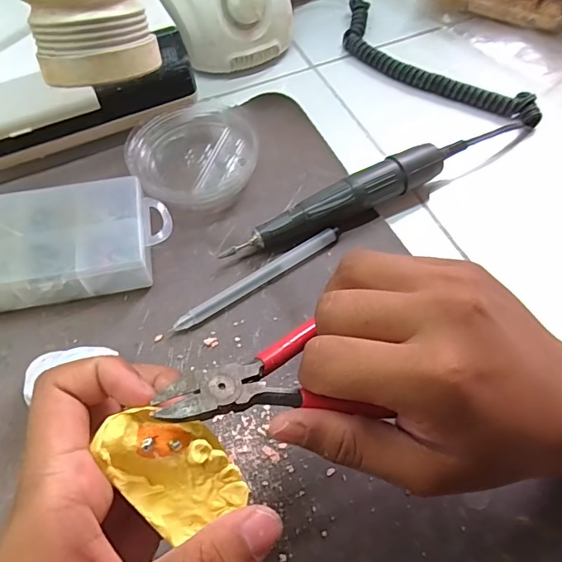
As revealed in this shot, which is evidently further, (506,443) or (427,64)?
(427,64)

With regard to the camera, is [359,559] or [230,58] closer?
[359,559]

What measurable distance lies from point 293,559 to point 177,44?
0.335 meters

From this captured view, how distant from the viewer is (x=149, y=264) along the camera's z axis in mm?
313

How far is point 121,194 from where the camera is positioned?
30.8cm

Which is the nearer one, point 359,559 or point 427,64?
point 359,559

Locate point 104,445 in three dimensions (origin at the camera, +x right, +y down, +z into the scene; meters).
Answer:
(-0.063, 0.059, 0.168)

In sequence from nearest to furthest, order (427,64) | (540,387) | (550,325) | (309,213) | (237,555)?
(237,555) → (540,387) → (309,213) → (427,64) → (550,325)

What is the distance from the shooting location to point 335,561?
23.3 centimetres

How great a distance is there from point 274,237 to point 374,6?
0.308 metres

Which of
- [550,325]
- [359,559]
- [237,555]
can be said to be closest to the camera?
[237,555]

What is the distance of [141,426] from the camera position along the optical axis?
0.586ft

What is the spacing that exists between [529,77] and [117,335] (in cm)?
40.1

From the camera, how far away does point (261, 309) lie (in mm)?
300

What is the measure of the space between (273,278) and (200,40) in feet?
0.712

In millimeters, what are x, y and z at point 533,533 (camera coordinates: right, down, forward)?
(128, 128, 239)

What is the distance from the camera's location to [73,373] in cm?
17.6

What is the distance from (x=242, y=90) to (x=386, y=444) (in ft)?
1.080

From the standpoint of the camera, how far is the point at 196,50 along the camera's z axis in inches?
15.38

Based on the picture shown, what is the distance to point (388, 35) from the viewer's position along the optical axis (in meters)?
0.457

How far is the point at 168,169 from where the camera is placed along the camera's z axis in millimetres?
343

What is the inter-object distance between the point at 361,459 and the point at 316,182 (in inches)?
8.79

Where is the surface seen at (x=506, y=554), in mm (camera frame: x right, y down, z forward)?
(113, 137, 235)
